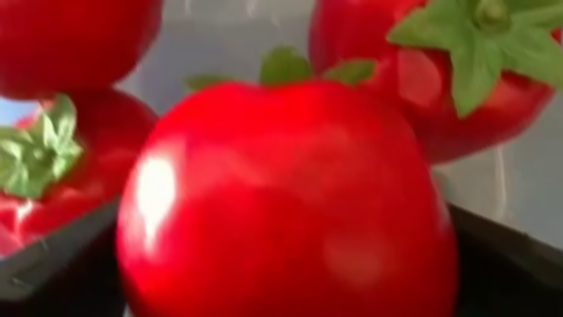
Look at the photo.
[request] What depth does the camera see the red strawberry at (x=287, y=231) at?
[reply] Close to 63 millimetres.
